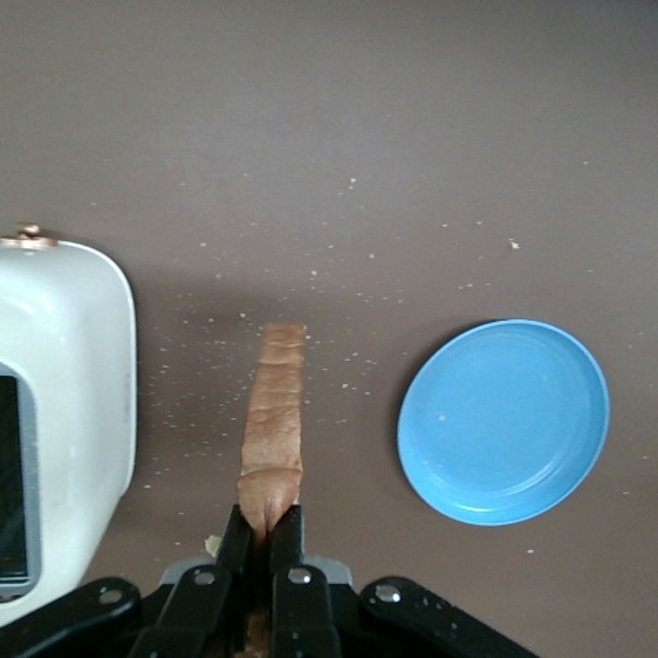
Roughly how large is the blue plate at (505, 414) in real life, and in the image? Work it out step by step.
Real size ≈ 19.7 cm
Edge pixels: (417, 491), (589, 354)
Size in pixels = √((589 - 417)² + (491 - 354)²) = 220 px
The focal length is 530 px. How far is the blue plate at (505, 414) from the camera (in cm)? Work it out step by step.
Distance from the camera = focal length · real size / size in pixels = 530 · 19.7 / 220 = 47.5 cm
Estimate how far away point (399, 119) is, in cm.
43.1
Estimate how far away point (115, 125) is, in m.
0.408
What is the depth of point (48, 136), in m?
0.405
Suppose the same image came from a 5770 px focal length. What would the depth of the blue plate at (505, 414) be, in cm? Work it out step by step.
Distance from the camera = focal length · real size / size in pixels = 5770 · 19.7 / 220 = 516.7 cm
